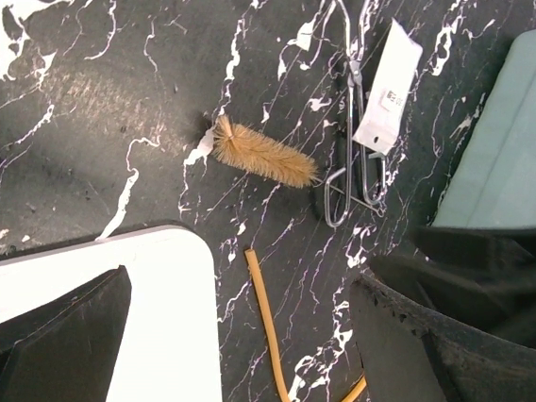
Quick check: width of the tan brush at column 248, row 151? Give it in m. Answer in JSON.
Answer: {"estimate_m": 0.025}
